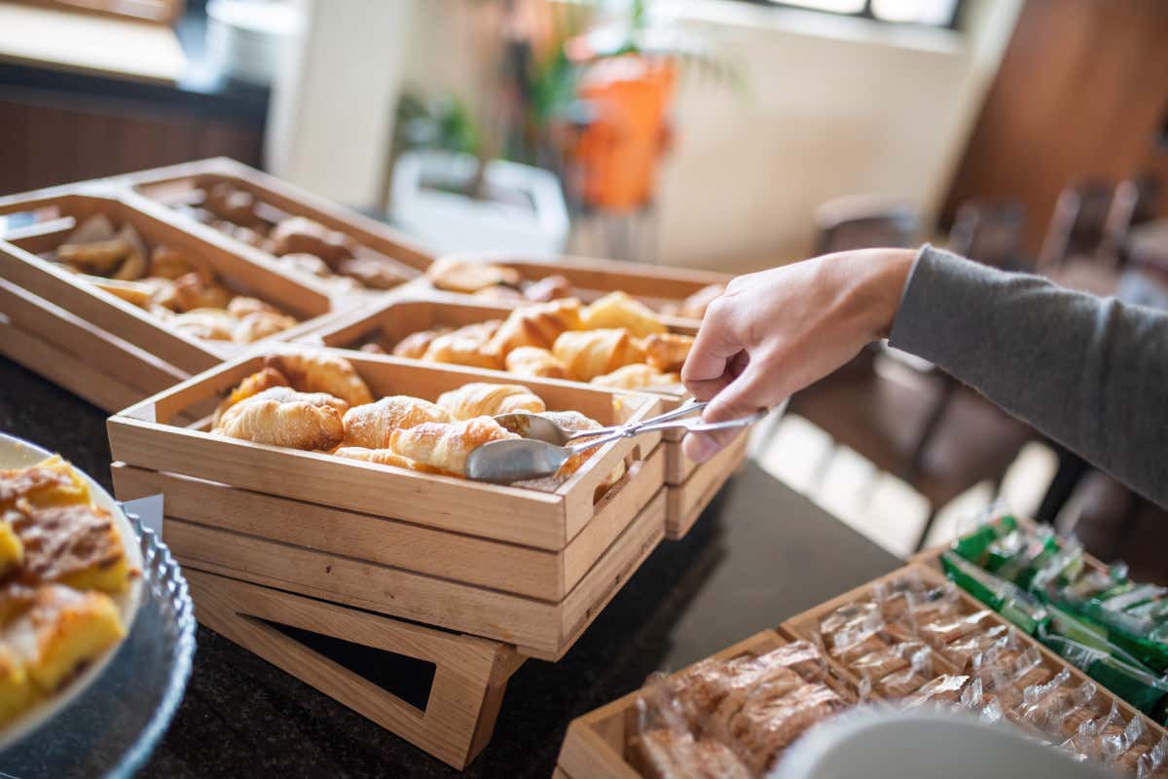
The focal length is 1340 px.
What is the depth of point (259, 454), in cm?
95.8
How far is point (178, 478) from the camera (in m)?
0.99
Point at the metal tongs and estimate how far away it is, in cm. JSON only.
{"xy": [557, 440], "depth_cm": 98.7}
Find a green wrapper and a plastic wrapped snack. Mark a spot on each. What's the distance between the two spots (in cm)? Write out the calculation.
Green wrapper: at (997, 593), depth ~ 109.5 cm
Plastic wrapped snack: at (954, 627), depth ~ 104.7 cm
Offset across the image ~ 5.2 cm
Depth offset = 109.5 - 104.7 = 4.8 cm
Total distance = sqrt(offset across the image**2 + depth offset**2) = sqrt(5.2**2 + 4.8**2) = 7.1 cm
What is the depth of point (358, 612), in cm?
98.1
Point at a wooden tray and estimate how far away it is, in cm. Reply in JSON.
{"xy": [398, 507], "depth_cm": 93.4}
